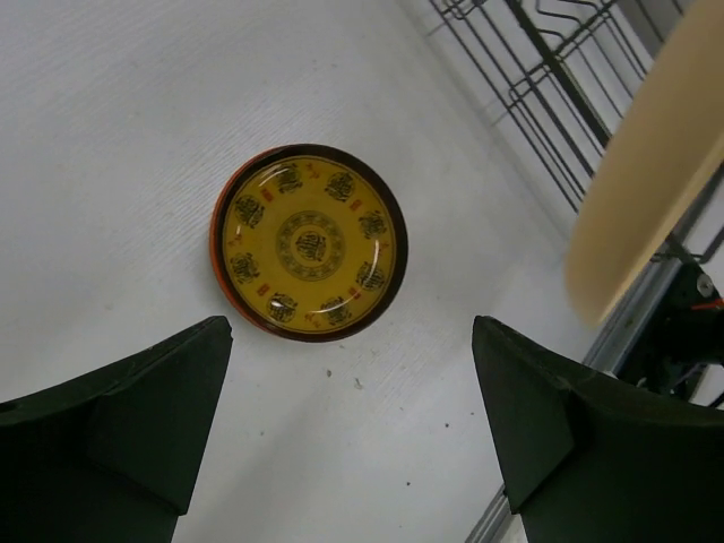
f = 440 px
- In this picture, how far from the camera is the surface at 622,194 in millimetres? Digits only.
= 126
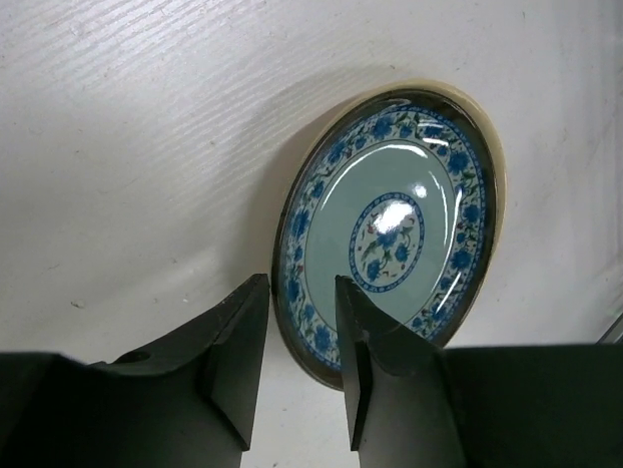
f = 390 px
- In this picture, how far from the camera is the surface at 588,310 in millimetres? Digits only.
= 373
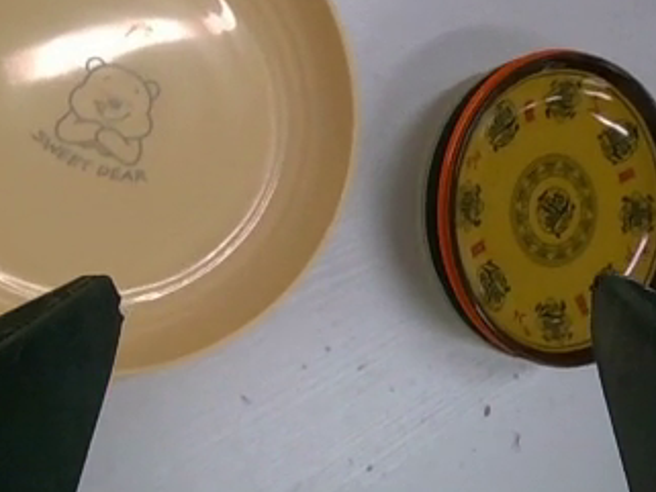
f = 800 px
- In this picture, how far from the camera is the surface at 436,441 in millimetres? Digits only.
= 395
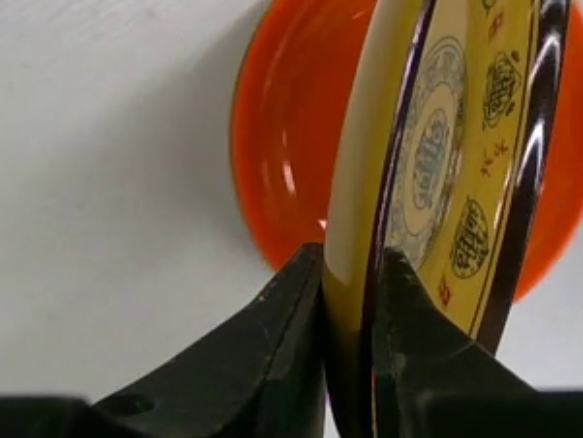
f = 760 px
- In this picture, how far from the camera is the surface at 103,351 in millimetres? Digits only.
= 276
